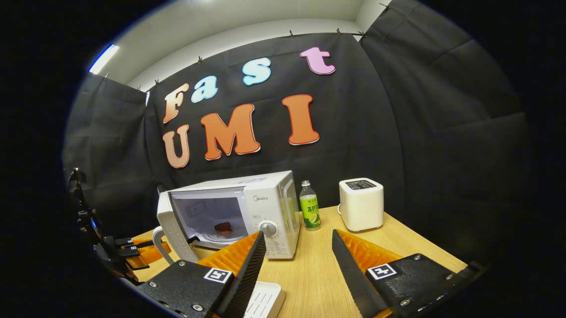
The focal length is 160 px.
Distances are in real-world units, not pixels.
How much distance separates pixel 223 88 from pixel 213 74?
186 mm

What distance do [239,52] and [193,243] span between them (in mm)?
1226

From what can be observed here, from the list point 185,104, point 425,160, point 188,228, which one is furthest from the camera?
point 185,104

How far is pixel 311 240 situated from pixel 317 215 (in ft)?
0.331

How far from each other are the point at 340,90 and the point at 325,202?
660 mm

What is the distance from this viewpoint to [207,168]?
0.825m

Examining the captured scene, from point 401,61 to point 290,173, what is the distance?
896 millimetres

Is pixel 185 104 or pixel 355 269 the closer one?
pixel 355 269

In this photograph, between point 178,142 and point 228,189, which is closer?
point 228,189

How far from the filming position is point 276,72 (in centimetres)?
76.0

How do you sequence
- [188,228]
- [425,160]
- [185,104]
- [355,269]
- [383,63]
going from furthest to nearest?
[185,104]
[383,63]
[425,160]
[188,228]
[355,269]

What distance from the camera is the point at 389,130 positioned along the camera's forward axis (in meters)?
0.675

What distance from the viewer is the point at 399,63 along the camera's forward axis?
52.3 centimetres

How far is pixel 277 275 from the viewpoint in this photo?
277mm

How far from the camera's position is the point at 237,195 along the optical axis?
37.2 cm

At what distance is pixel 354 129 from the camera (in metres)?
0.708

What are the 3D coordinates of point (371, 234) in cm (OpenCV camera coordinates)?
(26.2, 25.9, 36.7)

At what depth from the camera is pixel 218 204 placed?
0.616 meters

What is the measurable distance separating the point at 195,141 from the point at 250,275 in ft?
3.052

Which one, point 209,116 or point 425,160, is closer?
point 425,160

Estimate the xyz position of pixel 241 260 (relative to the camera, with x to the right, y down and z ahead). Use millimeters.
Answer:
(-31, 82, 88)

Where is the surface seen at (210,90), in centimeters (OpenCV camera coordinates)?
(-46.2, -48.0, 82.3)

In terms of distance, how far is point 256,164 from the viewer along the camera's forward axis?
2.571 feet
